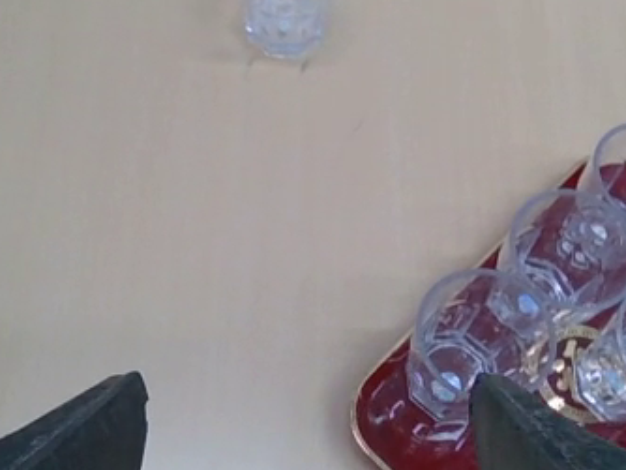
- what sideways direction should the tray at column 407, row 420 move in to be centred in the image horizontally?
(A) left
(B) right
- (A) left
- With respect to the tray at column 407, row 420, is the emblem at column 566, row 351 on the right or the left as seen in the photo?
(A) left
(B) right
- (B) right
